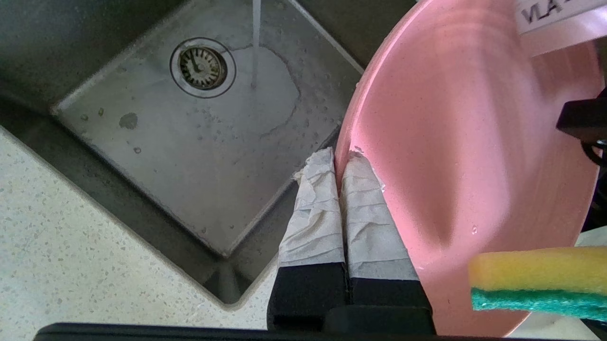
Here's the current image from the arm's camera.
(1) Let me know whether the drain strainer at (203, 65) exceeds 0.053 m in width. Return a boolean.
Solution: True
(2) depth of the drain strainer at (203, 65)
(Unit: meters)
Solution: 0.586 m
